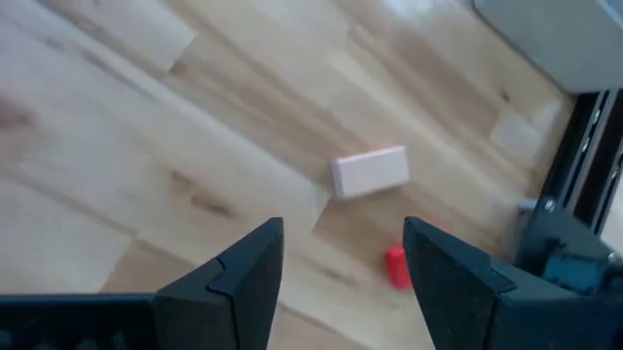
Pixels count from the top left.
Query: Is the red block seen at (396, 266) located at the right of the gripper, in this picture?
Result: yep
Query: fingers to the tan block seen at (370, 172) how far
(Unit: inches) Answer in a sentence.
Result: It measures 6 in.
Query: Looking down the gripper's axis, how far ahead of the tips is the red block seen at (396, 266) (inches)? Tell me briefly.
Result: Roughly 5 in.
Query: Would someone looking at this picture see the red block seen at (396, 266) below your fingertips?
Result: Yep.
